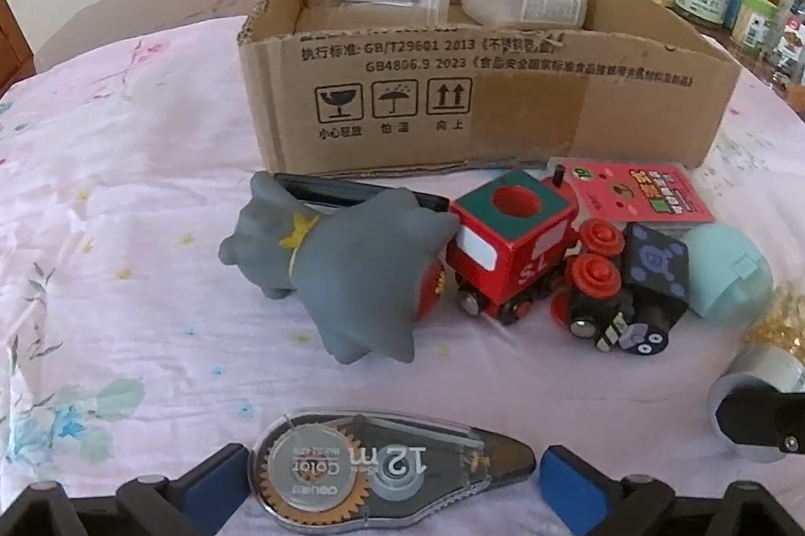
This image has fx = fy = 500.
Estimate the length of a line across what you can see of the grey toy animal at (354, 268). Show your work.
Physical span ≈ 7.0 cm
Endpoints: (238, 221), (434, 300)
Apparent span = √((434 − 238)² + (300 − 221)²) = 211 px
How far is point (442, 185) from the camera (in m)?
0.227
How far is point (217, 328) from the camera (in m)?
0.181
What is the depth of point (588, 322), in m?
0.167
